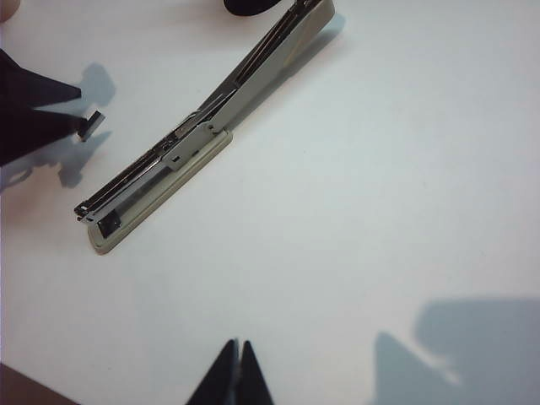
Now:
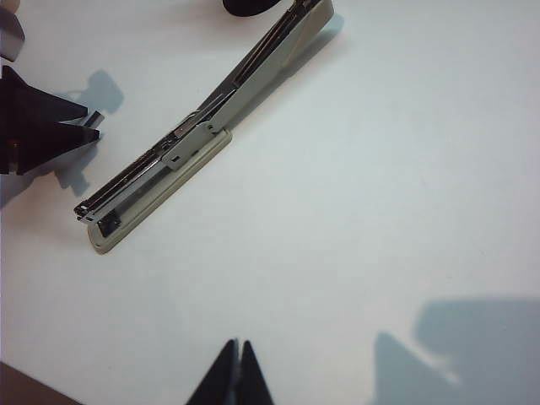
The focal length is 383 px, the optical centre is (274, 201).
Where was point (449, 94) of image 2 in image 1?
[449, 94]
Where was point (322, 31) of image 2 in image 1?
[323, 31]
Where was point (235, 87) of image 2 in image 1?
[236, 87]
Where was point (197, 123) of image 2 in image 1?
[197, 123]
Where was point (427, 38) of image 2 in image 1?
[427, 39]
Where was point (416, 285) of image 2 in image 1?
[416, 286]
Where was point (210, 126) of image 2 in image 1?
[211, 127]
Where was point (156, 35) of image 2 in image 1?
[156, 35]
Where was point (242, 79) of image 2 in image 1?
[243, 79]
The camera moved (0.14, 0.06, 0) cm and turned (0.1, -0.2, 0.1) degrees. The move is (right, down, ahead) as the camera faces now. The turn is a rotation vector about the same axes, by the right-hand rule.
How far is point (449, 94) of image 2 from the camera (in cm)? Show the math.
Match in image 1: (449, 94)
Lens distortion: small
Corrected for the turn = (449, 94) rotated by (-0.1, 0.2, -0.1) degrees = (450, 94)
Disparity in x = 450 - 449 = 1 px, too small to triangulate
Depth by eye: about 27.8 cm
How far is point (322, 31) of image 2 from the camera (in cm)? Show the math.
Match in image 1: (323, 31)
Lens distortion: small
Corrected for the turn = (323, 31) rotated by (-0.1, 0.2, -0.1) degrees = (324, 32)
Disparity in x = 324 - 322 = 2 px, too small to triangulate
Depth by eye: about 34.9 cm
